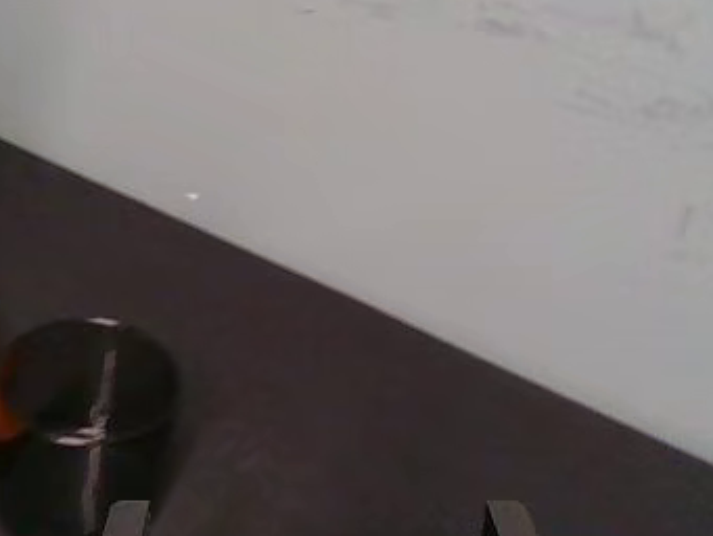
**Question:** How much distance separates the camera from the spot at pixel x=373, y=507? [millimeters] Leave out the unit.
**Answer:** 345

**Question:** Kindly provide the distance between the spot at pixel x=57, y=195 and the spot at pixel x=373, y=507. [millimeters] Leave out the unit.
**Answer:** 277

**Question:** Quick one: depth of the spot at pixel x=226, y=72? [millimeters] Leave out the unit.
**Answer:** 444

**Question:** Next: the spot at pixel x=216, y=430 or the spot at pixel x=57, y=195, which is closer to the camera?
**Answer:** spot at pixel x=216, y=430

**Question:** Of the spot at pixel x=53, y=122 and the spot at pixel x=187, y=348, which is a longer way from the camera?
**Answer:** spot at pixel x=53, y=122

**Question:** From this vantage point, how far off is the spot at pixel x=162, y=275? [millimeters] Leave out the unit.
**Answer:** 445

